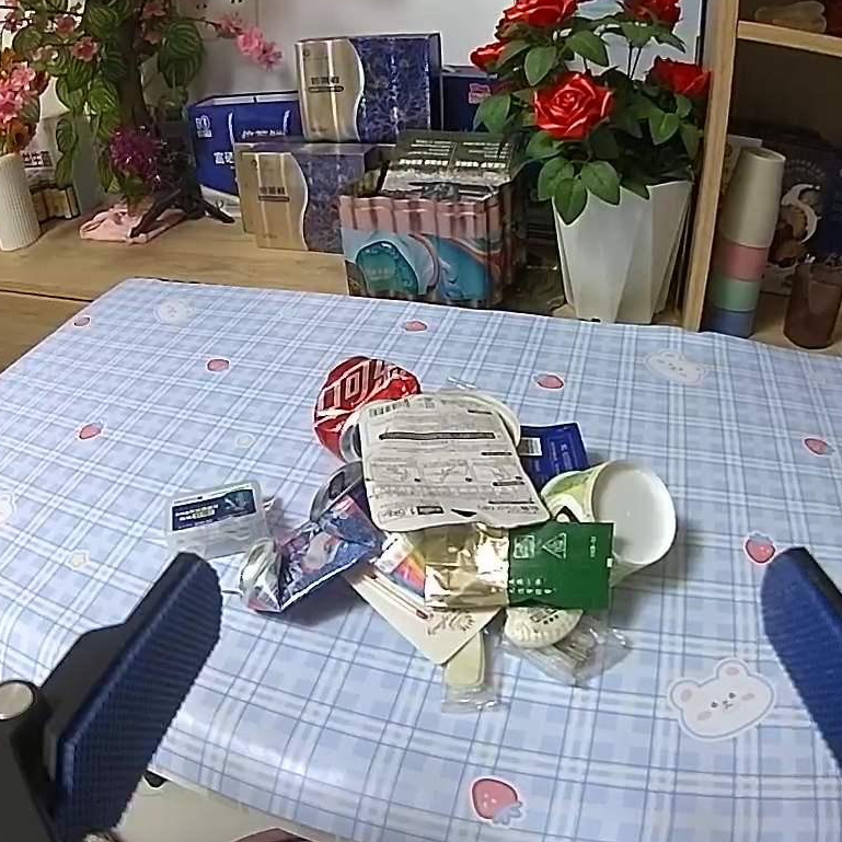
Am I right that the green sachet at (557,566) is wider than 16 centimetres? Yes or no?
No
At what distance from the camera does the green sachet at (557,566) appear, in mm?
392 millimetres from the camera.
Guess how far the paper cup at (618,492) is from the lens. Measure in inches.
Roughly 16.9 inches from the viewpoint.
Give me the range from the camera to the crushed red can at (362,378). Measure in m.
Somewhere near 0.586 metres.
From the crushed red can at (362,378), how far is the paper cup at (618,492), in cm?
Approximately 26.1 centimetres.
